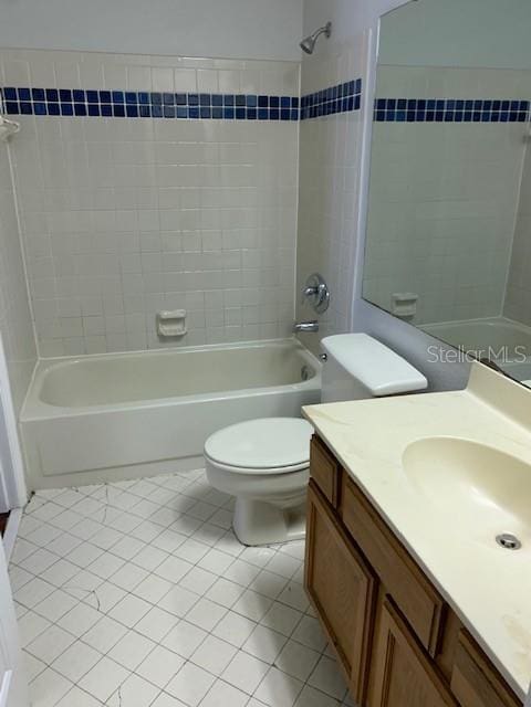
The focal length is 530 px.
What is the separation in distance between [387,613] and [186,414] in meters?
1.51

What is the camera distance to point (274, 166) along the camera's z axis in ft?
9.25

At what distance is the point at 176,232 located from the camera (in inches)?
110

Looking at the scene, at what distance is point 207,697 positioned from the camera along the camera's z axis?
4.74ft

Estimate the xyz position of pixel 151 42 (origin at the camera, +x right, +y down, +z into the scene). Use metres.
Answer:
(-0.53, -1.45, 2.48)

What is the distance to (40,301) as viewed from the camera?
2.73m

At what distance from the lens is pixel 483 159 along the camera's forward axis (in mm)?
1576

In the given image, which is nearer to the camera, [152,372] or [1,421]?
[1,421]

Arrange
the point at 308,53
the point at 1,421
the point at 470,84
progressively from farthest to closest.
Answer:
the point at 308,53, the point at 1,421, the point at 470,84

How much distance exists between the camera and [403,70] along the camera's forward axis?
1.88m

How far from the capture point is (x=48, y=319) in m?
2.77

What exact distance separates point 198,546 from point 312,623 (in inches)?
21.3

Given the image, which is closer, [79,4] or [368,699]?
[368,699]

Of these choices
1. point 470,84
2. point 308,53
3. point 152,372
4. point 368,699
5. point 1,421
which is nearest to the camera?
point 368,699

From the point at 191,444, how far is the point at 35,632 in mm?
1001

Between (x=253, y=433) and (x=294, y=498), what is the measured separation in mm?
284

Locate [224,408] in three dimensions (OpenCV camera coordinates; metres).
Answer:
(-0.19, 0.25, 2.45)

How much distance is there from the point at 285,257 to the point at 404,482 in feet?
6.79

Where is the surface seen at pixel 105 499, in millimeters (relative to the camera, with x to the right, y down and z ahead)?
(-694, 637, 2305)

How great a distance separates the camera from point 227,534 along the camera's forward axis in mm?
2078

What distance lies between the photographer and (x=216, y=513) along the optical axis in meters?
2.21

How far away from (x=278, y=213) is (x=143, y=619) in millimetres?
2064

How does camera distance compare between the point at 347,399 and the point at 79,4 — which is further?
the point at 79,4
